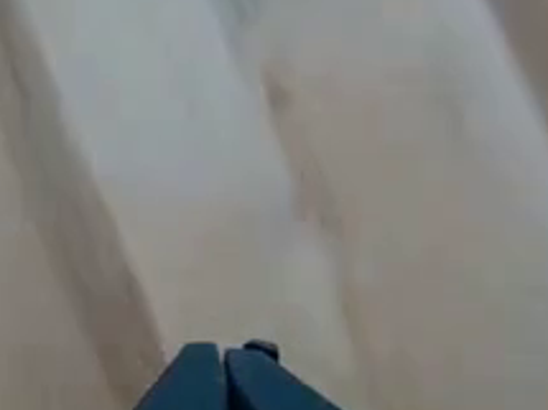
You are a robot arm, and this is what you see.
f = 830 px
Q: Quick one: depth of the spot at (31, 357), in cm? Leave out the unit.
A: 16
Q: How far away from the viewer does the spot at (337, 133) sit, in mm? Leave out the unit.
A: 170
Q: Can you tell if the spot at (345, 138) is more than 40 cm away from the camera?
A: No.
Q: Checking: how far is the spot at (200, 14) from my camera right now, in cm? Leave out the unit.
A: 17
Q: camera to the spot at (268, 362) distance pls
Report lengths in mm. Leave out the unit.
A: 99
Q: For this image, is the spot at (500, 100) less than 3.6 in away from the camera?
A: No.
